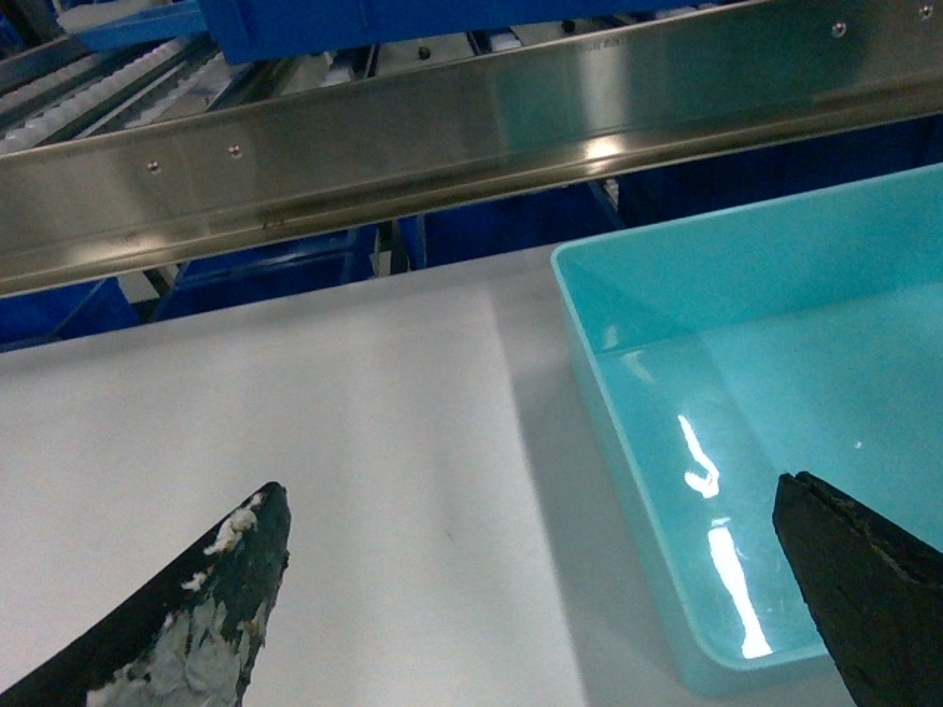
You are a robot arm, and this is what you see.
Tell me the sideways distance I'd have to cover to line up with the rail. 35 mm to the left.
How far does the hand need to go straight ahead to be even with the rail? Approximately 368 mm.
